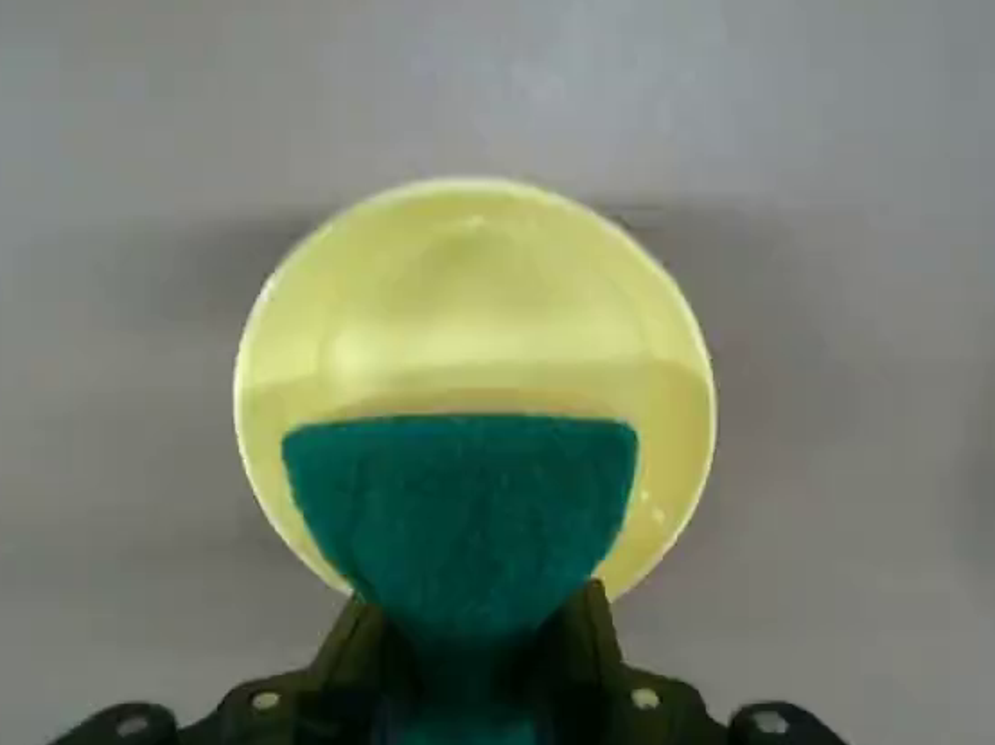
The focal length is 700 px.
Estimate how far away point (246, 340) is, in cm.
16.6
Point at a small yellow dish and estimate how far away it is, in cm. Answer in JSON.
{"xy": [476, 300], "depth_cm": 20.3}
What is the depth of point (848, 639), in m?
0.240
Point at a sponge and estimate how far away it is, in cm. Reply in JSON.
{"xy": [458, 516], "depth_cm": 11.7}
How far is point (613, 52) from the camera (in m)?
0.185
